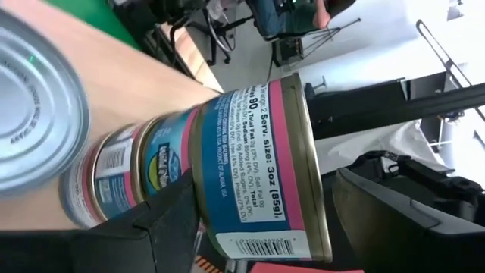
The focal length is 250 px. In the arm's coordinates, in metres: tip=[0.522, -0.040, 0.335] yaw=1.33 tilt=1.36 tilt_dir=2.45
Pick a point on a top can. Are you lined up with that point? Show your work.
Top can: at (258, 182)
Where the gripper would land if lowered vertically: (58, 235)
Gap right in the image ≈ -0.014 m (measured parallel to the ground, though from here the point appears right of the landing spot)
Gap up in the image ≈ -0.009 m (measured parallel to the ground, though from here the point appears above the landing spot)
Image right, in the arm's axes = (cos(yaw), sin(yaw)) = (cos(1.33), sin(1.33)) = (0.238, 0.971)
Image up, in the arm's axes = (-sin(yaw), cos(yaw)) = (-0.971, 0.238)
Move = gap right × image right + gap up × image up = -0.014 × (0.238, 0.971) + (-0.009) × (-0.971, 0.238) = (0.005, -0.016) m
New position = tip + move = (0.522, -0.040) + (0.005, -0.016) = (0.527, -0.056) m
Length of the move = √(0.005² + (-0.016)²) = 0.017 m
Lined up (within 0.02 m)? 0.017 < 0.02, so yes
